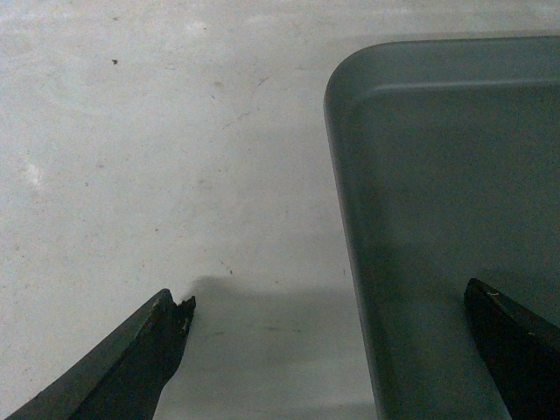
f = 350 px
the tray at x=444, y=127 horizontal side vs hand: Right
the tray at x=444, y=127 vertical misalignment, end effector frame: 3cm up
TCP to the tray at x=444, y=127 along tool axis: 6cm
